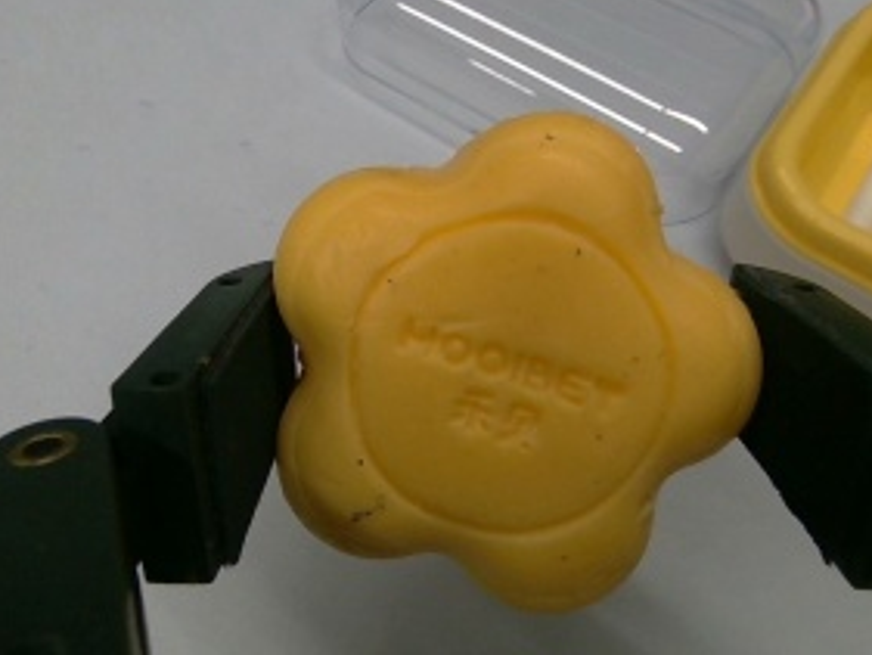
Q: Dragging both straight at the camera, does the yellow flower-shaped soap reach it after the lid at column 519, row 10?
a: yes
b: no
A: b: no
Q: Does the lid fall short of being as far from the camera as the yellow flower-shaped soap?
a: yes
b: no
A: b: no
Q: Sliding a ruler held flat across the picture from its top edge downward, which of the lid or the yellow flower-shaped soap does the ruler reach first?
a: the lid
b: the yellow flower-shaped soap
A: a: the lid
Q: Cropping slivers off the image's lower edge, which object is lost sooner, the lid or the yellow flower-shaped soap?
a: the lid
b: the yellow flower-shaped soap
A: b: the yellow flower-shaped soap
